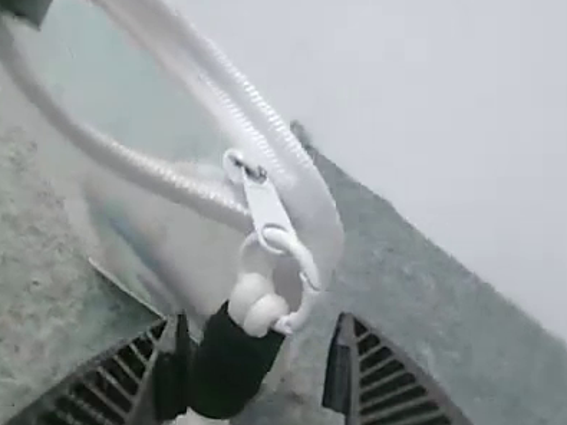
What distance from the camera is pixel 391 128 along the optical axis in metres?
0.491

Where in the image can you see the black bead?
(224, 369)

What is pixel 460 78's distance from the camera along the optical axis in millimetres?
452

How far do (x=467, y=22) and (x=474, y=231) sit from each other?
0.143 metres

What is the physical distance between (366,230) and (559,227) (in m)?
0.122

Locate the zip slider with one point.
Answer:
(269, 214)

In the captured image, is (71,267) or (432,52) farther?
(432,52)

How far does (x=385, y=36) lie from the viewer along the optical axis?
0.482 meters

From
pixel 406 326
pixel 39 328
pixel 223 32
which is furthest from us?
pixel 223 32

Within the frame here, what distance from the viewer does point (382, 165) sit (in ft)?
1.638

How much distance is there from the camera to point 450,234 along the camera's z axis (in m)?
0.473

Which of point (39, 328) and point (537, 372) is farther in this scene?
point (537, 372)

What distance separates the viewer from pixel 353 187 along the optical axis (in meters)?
0.507

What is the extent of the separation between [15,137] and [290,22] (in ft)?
0.810

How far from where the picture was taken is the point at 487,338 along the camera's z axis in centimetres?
41.9

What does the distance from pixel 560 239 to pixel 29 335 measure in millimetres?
325

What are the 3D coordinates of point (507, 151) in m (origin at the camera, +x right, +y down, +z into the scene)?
(0.147, -0.040, 0.440)

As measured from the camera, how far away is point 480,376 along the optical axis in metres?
0.387

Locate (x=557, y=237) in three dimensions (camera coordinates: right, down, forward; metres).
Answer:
(0.174, 0.016, 0.430)
